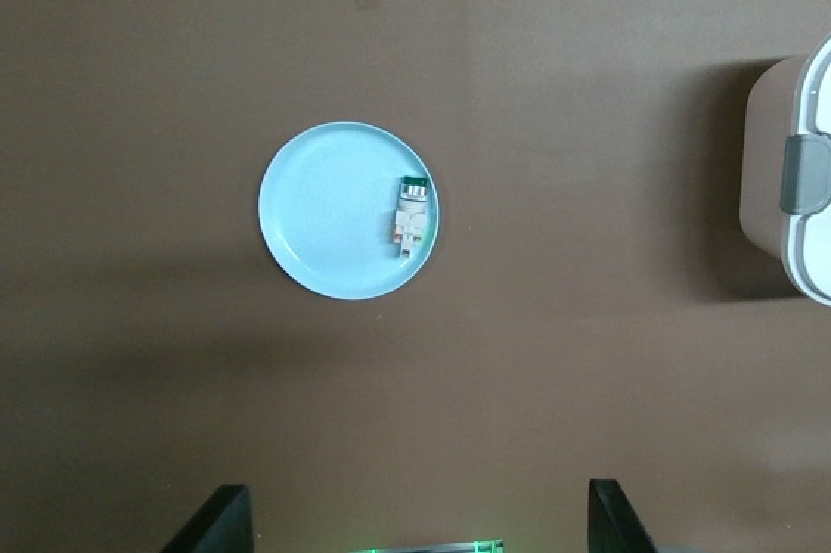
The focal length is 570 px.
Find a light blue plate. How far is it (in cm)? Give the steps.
Location: (328, 198)
Endpoints: (259, 210), (439, 210)
Size in pixels = 439 - 259 = 180 px
True size ≈ 18.5 cm
Depth = focal length × true size / size in pixels = 570 × 18.5 / 180 = 58.6 cm
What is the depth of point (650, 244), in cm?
62.5
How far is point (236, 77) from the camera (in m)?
0.564
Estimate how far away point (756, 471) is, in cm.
70.6
